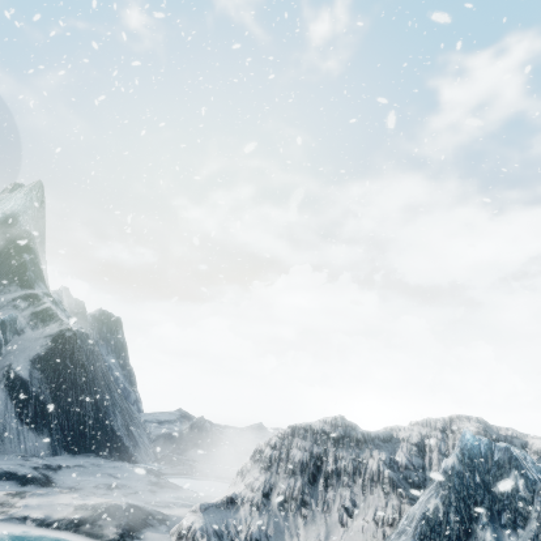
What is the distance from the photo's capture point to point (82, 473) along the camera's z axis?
83.2 ft

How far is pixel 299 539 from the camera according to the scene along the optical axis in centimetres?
1665

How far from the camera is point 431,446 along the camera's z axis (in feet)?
68.0

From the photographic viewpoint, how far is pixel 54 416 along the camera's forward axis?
31.3 m

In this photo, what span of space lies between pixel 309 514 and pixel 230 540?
357 cm

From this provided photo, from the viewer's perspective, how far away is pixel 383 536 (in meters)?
16.5

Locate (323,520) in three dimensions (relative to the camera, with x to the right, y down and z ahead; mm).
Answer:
(2052, 10154, 17454)

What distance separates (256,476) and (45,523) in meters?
8.71

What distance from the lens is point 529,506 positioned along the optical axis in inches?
607

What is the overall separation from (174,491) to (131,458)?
1097 cm

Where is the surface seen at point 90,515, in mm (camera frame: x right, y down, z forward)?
(-7103, 9594, 16126)

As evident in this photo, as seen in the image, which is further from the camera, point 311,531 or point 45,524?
point 311,531

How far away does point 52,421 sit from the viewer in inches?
1218

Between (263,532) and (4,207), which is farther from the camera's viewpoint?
(4,207)

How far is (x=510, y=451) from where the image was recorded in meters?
17.5

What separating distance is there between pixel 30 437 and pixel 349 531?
2327 centimetres

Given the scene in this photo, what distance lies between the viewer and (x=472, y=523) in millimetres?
14985

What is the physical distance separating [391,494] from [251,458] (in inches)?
258

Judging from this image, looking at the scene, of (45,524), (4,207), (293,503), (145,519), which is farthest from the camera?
(4,207)

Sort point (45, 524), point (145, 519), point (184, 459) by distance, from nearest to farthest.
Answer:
point (45, 524)
point (145, 519)
point (184, 459)

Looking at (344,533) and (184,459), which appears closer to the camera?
(344,533)

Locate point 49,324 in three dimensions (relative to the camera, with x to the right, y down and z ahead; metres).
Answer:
(-22.39, 5.45, 40.56)

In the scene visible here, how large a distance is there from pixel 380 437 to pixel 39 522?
15194mm
